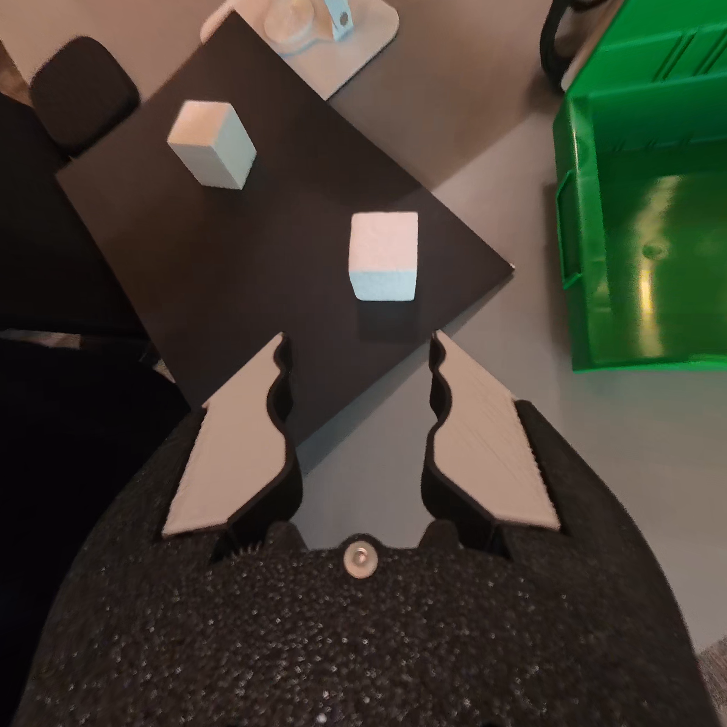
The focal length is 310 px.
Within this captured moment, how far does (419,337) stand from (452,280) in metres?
0.058

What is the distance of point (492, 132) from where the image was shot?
0.285 m

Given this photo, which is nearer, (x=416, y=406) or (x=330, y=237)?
(x=416, y=406)

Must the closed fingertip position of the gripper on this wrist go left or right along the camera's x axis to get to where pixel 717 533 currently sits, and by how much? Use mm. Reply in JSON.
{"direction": "right", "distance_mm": 234}

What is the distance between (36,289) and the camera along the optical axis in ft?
0.856

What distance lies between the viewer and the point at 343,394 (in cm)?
25.0

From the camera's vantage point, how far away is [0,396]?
219mm

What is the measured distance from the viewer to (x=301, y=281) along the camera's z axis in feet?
0.920

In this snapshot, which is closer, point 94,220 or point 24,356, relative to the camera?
point 24,356

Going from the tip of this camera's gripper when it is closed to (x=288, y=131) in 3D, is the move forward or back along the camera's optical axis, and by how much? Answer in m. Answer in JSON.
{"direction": "forward", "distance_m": 0.169}

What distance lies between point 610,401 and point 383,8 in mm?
459

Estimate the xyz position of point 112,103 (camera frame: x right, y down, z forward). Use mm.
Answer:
(-313, -323, 380)

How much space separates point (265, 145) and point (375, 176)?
0.128 meters

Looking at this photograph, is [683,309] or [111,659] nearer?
[111,659]

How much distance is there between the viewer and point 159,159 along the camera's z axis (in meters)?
0.342

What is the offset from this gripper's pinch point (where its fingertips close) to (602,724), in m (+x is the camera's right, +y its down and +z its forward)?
(0.029, 0.057, -0.116)

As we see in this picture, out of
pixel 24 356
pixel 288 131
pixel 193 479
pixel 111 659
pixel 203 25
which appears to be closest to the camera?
pixel 111 659

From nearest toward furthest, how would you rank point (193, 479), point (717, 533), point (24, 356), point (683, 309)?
point (193, 479), point (717, 533), point (683, 309), point (24, 356)

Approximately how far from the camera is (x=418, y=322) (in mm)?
255

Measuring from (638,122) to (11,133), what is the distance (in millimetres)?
652

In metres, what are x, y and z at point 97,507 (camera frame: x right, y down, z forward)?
(-0.201, 0.109, 0.230)

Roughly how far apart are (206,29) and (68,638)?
0.598 m

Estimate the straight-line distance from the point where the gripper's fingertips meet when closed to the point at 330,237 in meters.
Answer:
0.172

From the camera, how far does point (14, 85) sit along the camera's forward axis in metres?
1.893

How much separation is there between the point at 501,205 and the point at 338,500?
293 millimetres

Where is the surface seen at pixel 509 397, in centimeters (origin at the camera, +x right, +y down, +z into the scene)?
(4.5, 1.1, 9.4)

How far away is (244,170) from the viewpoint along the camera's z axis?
31.2cm
